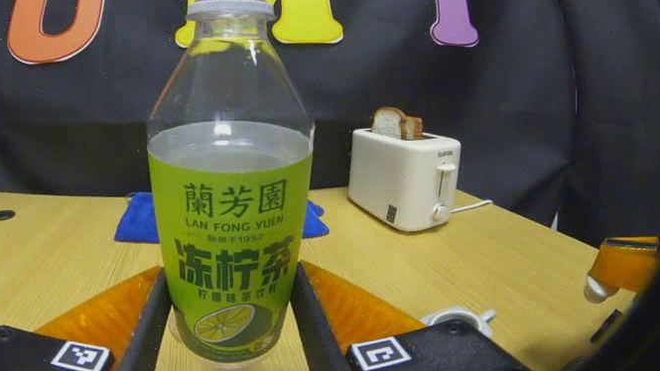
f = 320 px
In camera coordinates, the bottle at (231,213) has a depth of 3.6 inches.
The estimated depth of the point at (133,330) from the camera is 3.2 inches.
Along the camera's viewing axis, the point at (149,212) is 17.9 inches out.
